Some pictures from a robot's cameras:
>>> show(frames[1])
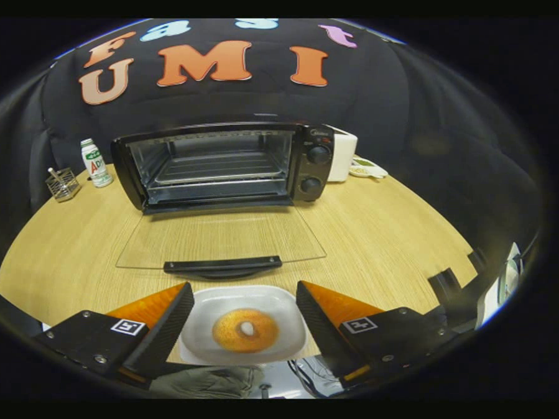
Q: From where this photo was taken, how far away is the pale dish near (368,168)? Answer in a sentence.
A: I'd say 641 mm.
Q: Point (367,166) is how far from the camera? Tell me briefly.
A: Close to 664 mm.
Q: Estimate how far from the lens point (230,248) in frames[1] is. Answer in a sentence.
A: The camera is 312 mm from point (230,248) in frames[1].
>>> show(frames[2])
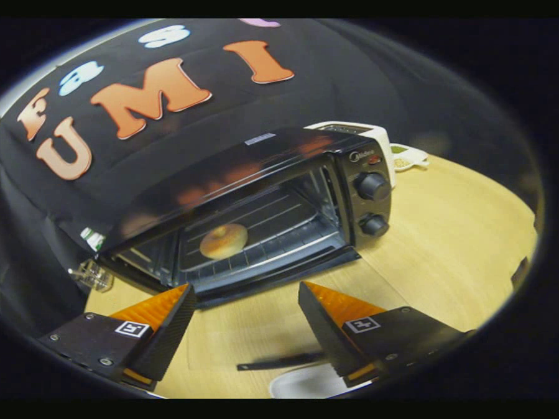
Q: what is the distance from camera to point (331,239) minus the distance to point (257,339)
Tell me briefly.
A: About 65 mm further away.
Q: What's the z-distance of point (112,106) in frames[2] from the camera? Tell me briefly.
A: Roughly 403 mm.
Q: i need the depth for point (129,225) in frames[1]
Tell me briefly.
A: 324 mm or so.
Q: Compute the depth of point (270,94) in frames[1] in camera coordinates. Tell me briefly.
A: Looks like 690 mm.
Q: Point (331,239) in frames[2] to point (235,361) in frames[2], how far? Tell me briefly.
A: Around 239 mm, point to point.
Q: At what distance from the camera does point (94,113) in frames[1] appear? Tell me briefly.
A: Somewhere near 501 mm.
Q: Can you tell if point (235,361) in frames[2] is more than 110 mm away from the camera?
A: Yes
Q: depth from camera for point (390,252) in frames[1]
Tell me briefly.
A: Roughly 334 mm from the viewpoint.
